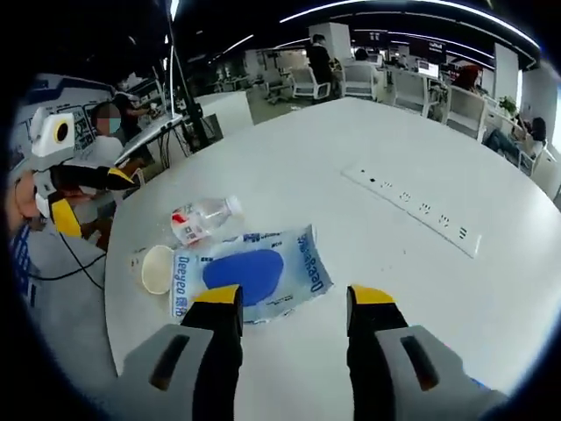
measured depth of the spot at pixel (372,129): 19.6 in.
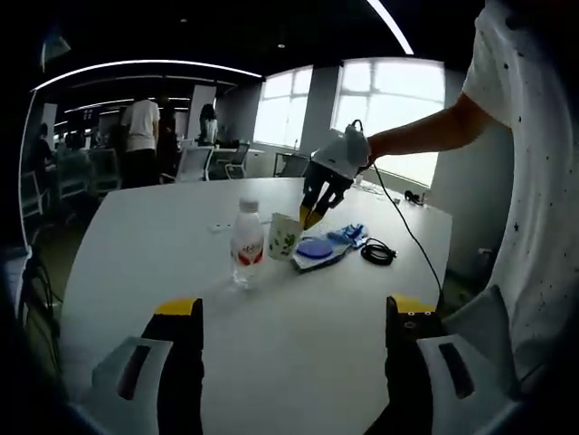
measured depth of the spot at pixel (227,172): 109.8 in.
